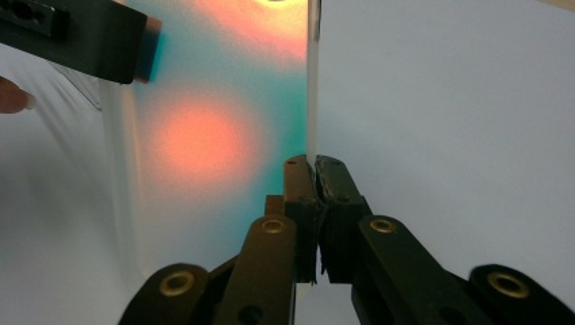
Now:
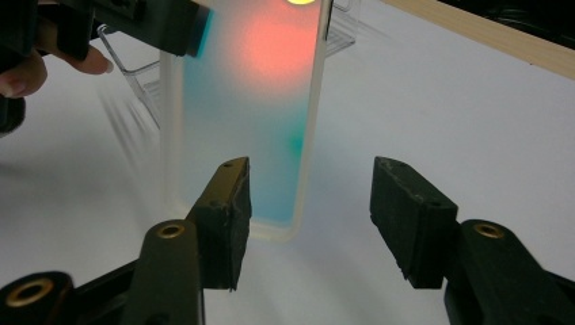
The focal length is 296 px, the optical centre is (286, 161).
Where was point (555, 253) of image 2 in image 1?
[530, 186]
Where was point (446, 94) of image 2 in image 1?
[411, 31]
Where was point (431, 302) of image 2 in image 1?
hidden
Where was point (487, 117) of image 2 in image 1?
[455, 51]
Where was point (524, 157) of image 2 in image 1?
[495, 91]
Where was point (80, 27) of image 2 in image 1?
out of view
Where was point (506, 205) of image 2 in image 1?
[480, 143]
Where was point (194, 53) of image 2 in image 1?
moved
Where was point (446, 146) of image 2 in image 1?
[416, 88]
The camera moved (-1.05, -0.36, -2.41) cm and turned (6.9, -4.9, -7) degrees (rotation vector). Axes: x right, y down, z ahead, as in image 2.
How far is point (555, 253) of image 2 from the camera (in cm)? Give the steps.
In image 1: (530, 186)
Lens distortion: small
Corrected for the turn = (530, 186) rotated by (-6.9, 4.9, 7) degrees = (575, 261)
Parallax in x = 575 − 555 = 20 px
Pixels from centre = 575 − 286 = 289 px
Depth = (focal length × move right − pixels from centre × move ahead) ÷ parallax = (296 × (-1.05) − 289 × (-2.41)) ÷ 20 = (-310.8 − (-696.49)) ÷ 20 = 385.69 ÷ 20 = 19.3 cm
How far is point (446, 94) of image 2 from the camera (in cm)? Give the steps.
In image 1: (411, 31)
Lens distortion: small
Corrected for the turn = (411, 31) rotated by (-6.9, 4.9, 7) degrees = (449, 84)
Parallax in y = 84 − 94 = -10 px
Pixels from centre = 84 − 161 = -77 px
Depth = (focal length × move down − pixels from centre × move ahead) ÷ parallax = (296 × (-0.36) − (-77) × (-2.41)) ÷ (-10) = (-106.56 − 185.57) ÷ (-10) = -292.13 ÷ (-10) = 29.2 cm
